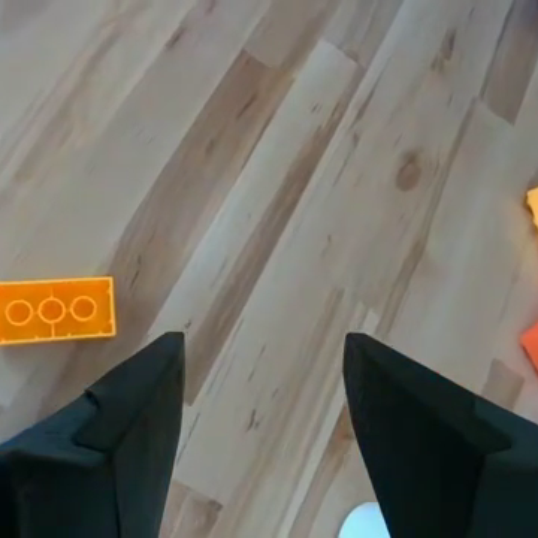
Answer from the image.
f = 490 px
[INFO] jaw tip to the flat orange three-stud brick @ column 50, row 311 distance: 17 cm
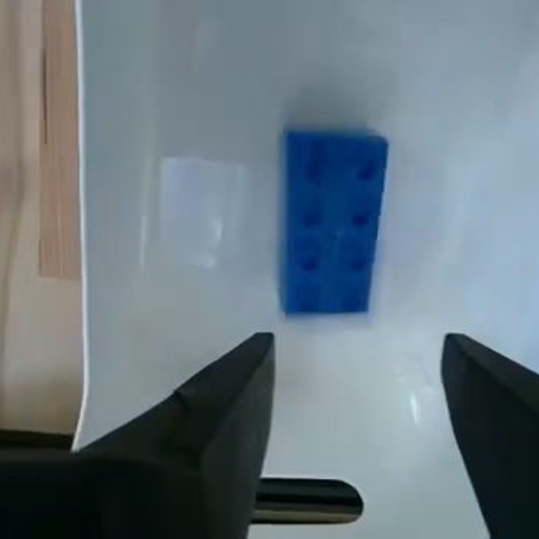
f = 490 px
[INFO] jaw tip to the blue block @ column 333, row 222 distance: 7 cm
